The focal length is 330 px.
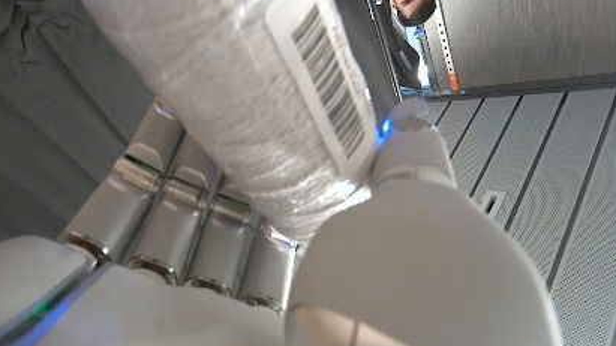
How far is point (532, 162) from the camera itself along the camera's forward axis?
66.60 inches

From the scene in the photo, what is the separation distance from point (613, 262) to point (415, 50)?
4.758ft

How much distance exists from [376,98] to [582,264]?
94.3 centimetres

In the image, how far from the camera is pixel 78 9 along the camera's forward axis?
1.737 feet

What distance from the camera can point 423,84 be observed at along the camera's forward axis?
2386 millimetres

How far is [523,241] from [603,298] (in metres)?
0.30

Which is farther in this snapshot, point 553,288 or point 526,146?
point 526,146

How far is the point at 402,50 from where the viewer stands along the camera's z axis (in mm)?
2306

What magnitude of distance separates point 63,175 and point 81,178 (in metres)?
0.03

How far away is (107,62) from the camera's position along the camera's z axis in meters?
0.57

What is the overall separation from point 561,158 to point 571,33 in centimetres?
52.9

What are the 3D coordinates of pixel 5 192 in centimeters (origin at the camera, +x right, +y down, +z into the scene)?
(-49.3, 2.8, 48.2)

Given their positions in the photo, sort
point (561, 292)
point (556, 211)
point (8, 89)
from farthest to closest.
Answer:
point (556, 211) > point (561, 292) > point (8, 89)

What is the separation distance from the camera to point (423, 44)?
7.211 ft

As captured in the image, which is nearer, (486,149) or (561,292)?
(561,292)

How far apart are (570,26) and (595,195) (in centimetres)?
73.8

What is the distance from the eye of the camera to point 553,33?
176.9cm

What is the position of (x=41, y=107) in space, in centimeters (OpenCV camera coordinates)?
(-43.9, -10.1, 50.5)

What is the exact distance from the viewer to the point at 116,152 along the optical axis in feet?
1.98

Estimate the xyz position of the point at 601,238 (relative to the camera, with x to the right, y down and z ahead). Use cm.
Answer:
(104.5, 22.9, 133.1)

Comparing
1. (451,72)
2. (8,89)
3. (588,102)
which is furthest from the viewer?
(451,72)

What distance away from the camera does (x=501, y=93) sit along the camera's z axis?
2073 mm
